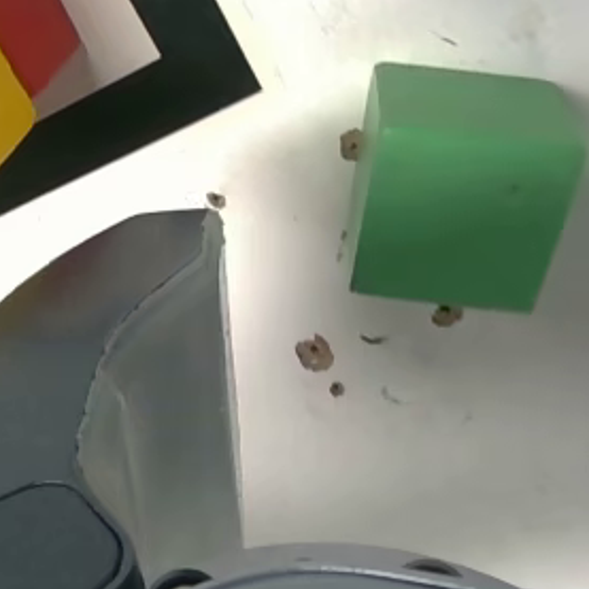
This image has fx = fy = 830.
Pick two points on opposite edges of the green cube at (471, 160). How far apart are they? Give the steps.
Real span ~ 5.4 cm
Edge pixels: (453, 305), (482, 73)
Span in the image = sqrt((482 - 453)**2 + (305 - 73)**2) = 234 px
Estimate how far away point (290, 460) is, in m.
0.267
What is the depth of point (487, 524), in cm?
27.1
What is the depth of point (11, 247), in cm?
23.7
